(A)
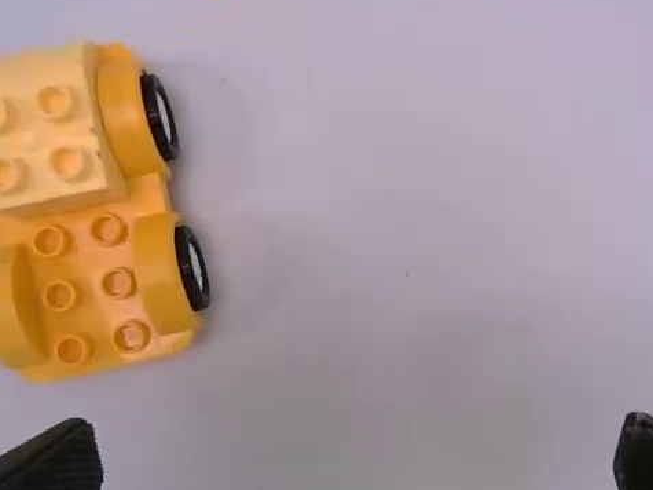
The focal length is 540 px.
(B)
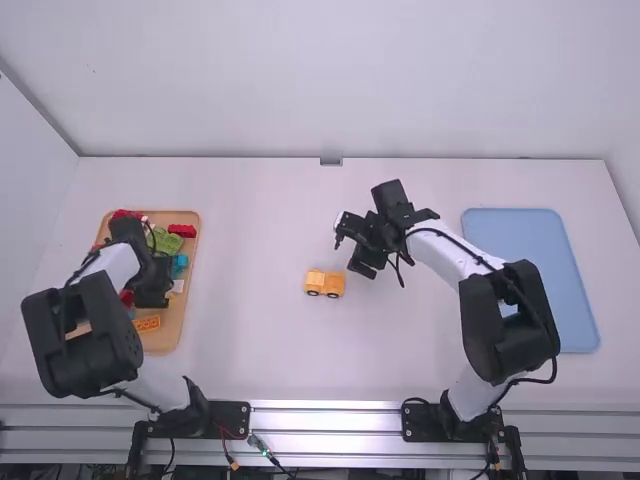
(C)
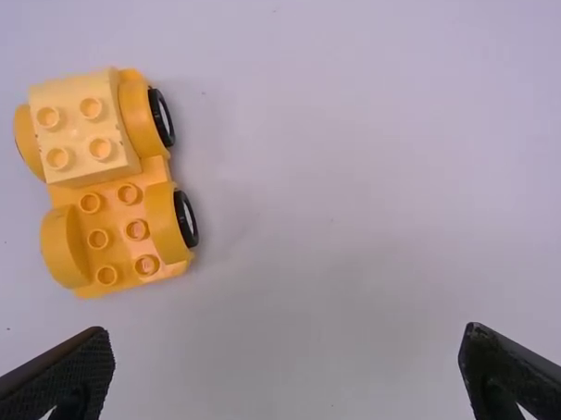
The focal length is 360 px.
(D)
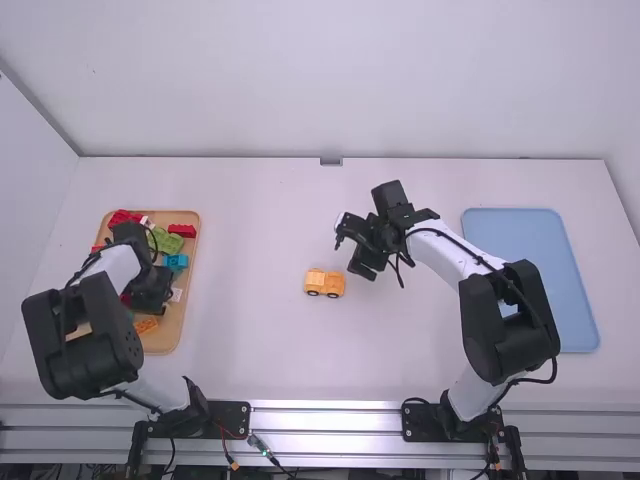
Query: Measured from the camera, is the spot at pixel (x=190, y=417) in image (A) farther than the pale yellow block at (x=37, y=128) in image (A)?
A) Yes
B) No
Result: A)
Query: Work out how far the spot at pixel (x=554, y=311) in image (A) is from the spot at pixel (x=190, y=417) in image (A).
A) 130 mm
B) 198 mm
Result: A)
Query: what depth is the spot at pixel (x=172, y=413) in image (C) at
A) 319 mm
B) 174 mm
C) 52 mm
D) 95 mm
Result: B)
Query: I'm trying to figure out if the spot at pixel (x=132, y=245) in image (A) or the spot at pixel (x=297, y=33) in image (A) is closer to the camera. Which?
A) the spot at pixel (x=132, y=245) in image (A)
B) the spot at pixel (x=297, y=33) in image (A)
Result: A)
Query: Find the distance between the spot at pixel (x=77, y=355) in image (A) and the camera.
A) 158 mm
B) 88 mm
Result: A)
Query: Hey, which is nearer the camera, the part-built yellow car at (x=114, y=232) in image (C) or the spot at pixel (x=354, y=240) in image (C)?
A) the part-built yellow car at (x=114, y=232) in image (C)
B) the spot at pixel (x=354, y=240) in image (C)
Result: A)
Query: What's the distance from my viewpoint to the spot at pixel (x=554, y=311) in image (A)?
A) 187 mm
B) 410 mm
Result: A)
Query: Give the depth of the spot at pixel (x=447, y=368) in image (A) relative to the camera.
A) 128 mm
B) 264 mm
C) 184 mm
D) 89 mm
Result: C)
